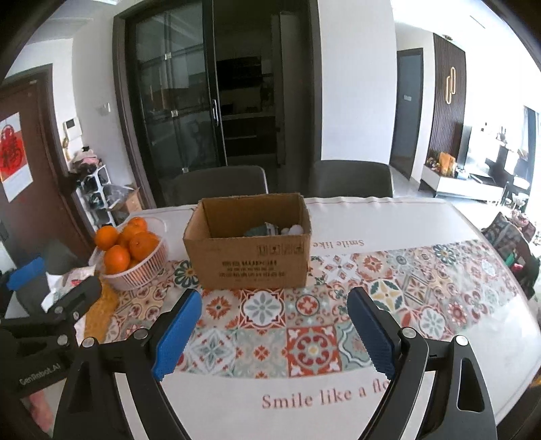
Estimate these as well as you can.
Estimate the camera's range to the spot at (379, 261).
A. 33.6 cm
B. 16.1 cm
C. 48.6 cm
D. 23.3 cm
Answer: C.
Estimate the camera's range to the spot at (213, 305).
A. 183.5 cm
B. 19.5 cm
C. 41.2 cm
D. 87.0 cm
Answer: C.
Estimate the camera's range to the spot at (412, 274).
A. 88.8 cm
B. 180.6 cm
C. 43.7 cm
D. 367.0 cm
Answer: C.
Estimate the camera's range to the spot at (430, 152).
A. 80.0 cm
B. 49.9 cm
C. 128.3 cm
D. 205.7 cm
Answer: D.
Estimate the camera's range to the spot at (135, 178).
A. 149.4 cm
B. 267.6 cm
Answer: A.
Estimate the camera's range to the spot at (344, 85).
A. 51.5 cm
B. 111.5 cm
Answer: B.
